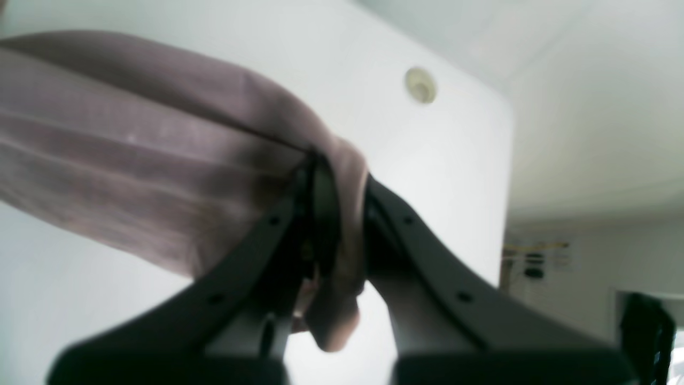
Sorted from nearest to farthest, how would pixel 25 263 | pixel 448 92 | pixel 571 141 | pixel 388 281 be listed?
pixel 388 281, pixel 25 263, pixel 448 92, pixel 571 141

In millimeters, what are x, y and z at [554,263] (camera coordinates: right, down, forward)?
(970, 323, 1335)

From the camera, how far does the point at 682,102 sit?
0.571 meters

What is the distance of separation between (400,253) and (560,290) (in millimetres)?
1621

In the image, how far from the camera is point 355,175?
0.331ft

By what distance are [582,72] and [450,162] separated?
1.111 ft

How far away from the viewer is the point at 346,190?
0.099 metres

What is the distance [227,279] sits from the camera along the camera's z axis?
2.48 inches

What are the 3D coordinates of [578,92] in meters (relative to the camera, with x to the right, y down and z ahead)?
(0.489, -0.209, 0.603)

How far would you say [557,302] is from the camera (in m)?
1.305

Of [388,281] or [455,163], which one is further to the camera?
[455,163]

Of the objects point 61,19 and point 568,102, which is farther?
point 568,102

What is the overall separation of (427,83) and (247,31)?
305 mm

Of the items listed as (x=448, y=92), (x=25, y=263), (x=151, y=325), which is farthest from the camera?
(x=448, y=92)

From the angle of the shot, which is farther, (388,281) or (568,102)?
(568,102)

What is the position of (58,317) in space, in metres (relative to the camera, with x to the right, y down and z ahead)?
(-0.261, 0.114, 0.264)

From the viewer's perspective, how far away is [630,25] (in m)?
0.462

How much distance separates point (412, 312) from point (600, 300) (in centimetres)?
159.0

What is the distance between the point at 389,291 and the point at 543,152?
911 millimetres

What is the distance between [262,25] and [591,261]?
1.535 meters

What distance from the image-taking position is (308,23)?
17.36 inches

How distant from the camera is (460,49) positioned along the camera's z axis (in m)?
0.547

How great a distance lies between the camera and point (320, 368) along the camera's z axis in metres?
0.347
